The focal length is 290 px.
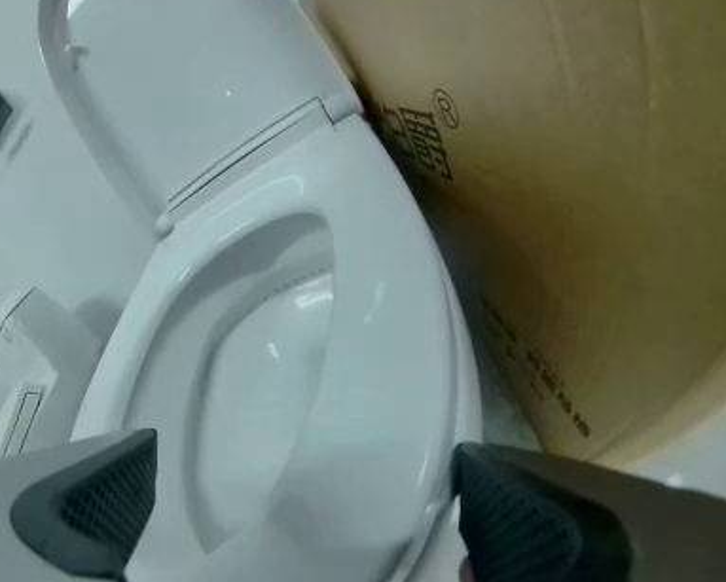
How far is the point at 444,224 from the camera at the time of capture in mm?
365

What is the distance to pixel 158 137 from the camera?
34.7 centimetres

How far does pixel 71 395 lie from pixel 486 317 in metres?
1.045

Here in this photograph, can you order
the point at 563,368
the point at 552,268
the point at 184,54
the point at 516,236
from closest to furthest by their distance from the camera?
the point at 552,268
the point at 516,236
the point at 563,368
the point at 184,54

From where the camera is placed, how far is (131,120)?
1.058ft

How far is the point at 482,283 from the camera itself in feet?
1.154

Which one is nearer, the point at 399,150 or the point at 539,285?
the point at 539,285

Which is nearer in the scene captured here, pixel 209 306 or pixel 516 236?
pixel 516 236

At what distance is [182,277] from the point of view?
291 millimetres

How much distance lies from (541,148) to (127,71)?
536 mm

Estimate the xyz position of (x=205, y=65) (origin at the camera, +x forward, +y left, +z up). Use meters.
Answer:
(0.307, 0.208, 0.329)

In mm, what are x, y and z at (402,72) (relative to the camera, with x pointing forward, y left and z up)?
(225, -42, 194)

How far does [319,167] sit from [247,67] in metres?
0.218

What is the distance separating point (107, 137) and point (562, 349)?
2.187 feet

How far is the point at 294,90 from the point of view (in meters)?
0.344

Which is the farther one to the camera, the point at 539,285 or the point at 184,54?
the point at 184,54

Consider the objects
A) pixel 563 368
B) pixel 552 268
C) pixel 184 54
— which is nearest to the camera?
pixel 552 268

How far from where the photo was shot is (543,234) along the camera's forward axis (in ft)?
0.611

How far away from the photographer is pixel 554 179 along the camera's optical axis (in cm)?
14.7

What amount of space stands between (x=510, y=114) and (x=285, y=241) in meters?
0.259

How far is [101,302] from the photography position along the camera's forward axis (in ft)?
2.543

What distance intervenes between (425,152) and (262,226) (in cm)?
19.4

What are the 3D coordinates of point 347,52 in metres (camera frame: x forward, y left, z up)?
(0.289, 0.007, 0.287)
